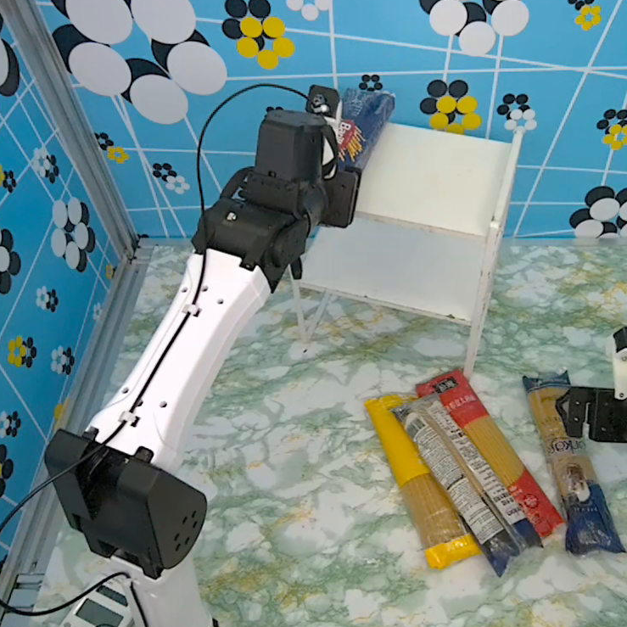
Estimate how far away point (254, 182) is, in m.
0.581
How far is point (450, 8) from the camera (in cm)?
91.9
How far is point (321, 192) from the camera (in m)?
0.666
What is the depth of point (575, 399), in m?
0.800
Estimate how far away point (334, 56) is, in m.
0.976
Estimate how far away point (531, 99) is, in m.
1.036
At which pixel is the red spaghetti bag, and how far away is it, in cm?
(450, 389), 98.4 cm
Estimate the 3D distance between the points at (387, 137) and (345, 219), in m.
0.251
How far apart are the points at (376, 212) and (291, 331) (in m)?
0.368
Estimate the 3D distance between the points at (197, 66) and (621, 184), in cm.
77.5
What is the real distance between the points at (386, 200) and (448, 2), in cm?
33.1
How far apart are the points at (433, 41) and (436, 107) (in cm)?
11.7
